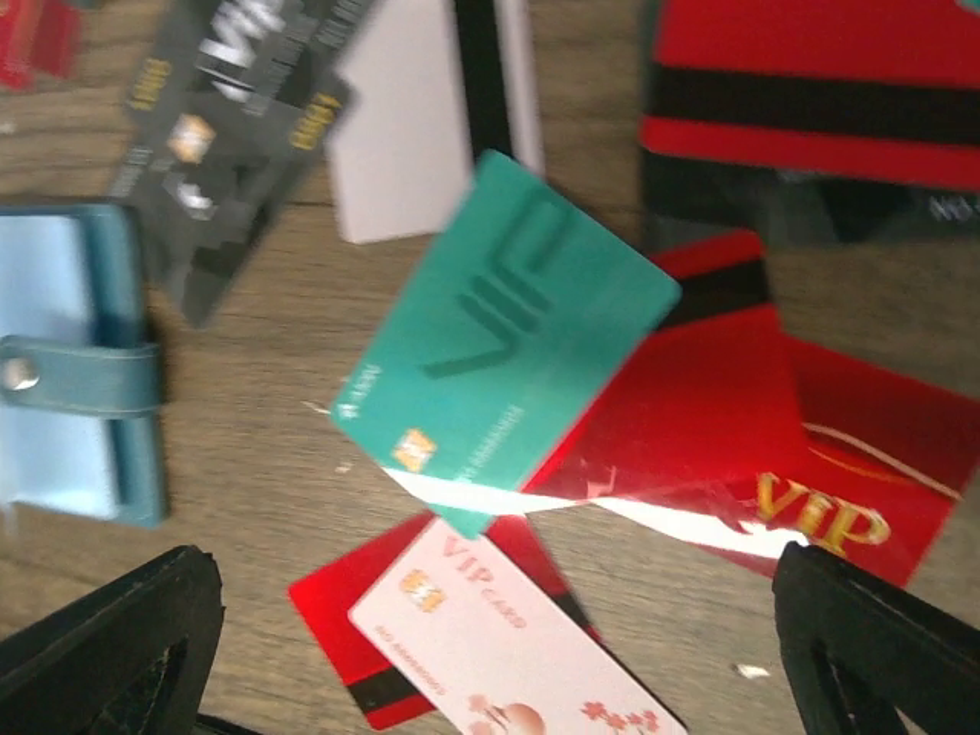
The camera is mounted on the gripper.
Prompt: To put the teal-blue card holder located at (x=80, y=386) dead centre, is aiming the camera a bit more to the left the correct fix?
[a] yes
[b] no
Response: a

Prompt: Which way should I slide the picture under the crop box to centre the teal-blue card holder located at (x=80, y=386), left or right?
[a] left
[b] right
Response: b

